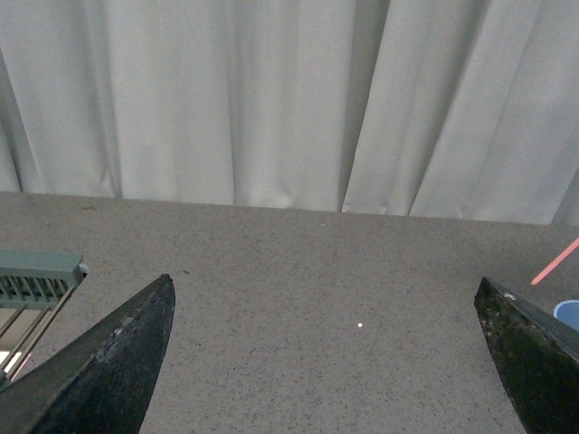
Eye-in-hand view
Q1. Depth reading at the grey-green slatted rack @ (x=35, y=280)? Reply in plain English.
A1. Seen from the camera, the grey-green slatted rack @ (x=35, y=280) lies at a depth of 47.3 cm.

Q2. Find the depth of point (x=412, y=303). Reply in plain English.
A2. Point (x=412, y=303) has a depth from the camera of 48.2 cm.

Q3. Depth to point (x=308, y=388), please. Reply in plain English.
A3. The estimated depth of point (x=308, y=388) from the camera is 37.3 cm.

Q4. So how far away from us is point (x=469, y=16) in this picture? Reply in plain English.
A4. Point (x=469, y=16) sits 48.5 cm from the camera.

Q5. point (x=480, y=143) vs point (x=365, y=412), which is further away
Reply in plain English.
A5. Seen from the camera, of point (x=480, y=143) and point (x=365, y=412) the further one is point (x=480, y=143).

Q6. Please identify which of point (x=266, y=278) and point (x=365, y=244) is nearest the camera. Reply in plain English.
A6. In this photo, of point (x=266, y=278) and point (x=365, y=244), the one closer to the camera is point (x=266, y=278).

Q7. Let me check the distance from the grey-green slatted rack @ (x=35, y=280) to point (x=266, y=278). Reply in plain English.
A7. Straight-line distance, the grey-green slatted rack @ (x=35, y=280) to point (x=266, y=278): 30.5 cm.

